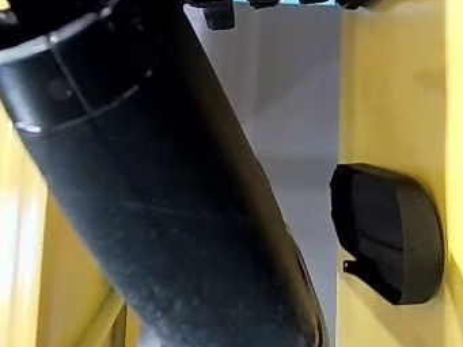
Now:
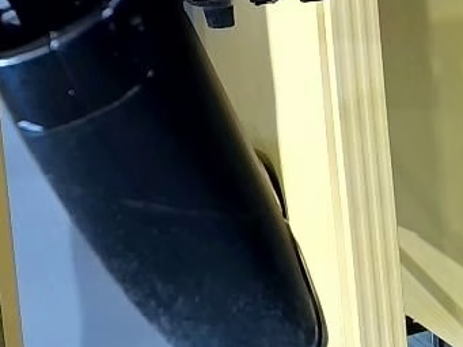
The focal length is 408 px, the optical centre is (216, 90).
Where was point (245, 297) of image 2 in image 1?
on the gripper
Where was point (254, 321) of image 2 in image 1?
on the gripper
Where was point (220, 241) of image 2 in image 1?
on the gripper
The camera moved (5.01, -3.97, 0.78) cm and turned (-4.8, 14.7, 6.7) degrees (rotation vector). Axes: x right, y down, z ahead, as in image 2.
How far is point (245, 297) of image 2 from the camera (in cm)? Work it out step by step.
In image 1: it moves with the camera, so can't triangulate
Estimated depth: about 7.5 cm
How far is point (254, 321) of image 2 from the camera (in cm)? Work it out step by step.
In image 1: it moves with the camera, so can't triangulate
Estimated depth: about 7.8 cm
